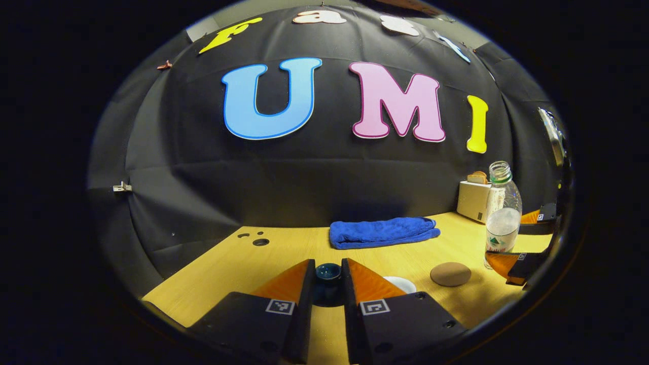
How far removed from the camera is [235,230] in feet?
1.846

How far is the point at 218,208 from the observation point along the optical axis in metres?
0.517

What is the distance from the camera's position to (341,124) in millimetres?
431

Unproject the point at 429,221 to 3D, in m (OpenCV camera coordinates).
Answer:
(0.331, 0.134, 0.418)

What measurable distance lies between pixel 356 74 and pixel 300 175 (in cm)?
40.9

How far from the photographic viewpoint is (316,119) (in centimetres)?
42.3

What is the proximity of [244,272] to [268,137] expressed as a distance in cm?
39.2

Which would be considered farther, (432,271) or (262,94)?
(262,94)

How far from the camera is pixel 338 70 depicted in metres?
0.375

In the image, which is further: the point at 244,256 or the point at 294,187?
the point at 294,187

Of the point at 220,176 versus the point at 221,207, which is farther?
the point at 221,207

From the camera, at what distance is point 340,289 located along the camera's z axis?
104 mm

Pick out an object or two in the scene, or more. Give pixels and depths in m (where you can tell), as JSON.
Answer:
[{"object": "folded blue towel", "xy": [383, 231], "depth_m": 0.462}, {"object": "round brown coaster", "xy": [450, 274]}, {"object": "wooden table", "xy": [243, 263], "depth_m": 0.313}, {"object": "dark blue teacup lid", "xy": [328, 272], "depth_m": 0.119}, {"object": "bottle", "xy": [502, 213]}]

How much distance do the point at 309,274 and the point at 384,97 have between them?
0.521m

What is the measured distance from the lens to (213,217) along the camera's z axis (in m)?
0.516

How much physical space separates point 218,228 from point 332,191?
0.495 metres

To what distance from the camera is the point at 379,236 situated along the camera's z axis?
1.397 feet

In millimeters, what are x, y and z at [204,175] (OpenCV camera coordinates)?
(-422, -35, 451)
